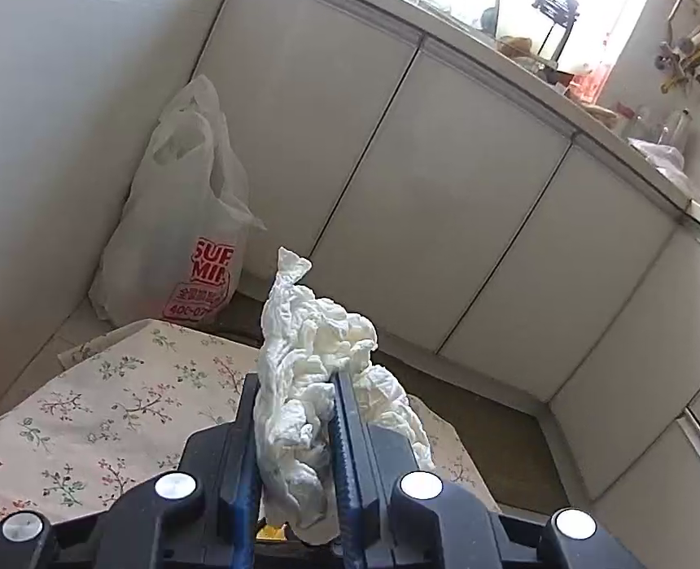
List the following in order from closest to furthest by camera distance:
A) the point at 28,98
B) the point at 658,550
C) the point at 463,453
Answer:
the point at 28,98
the point at 463,453
the point at 658,550

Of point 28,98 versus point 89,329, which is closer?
point 28,98

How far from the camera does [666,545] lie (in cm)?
76.0

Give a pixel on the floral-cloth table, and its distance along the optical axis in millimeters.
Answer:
(80, 445), 394 millimeters

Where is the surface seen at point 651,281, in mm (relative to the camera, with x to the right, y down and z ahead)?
(798, -2, 1151)

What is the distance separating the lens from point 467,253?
1142 millimetres

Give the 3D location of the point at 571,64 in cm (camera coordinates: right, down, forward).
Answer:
(71.5, -67.7, 136.4)

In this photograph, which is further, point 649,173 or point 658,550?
point 649,173

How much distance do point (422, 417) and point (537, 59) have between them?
1136 millimetres

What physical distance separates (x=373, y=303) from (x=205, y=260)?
0.442 m

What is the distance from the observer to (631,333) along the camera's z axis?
1.157 m

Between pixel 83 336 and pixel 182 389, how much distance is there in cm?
44.7

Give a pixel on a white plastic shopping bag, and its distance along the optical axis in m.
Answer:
(185, 225), 0.871 m

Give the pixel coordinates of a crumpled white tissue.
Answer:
[308, 380]

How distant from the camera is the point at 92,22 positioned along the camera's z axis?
0.446 m

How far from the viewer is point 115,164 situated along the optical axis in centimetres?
75.6

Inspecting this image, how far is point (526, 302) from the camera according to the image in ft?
3.958

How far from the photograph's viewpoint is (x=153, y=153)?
83.7 cm

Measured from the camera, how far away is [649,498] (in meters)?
0.868

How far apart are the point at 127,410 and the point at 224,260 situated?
522mm
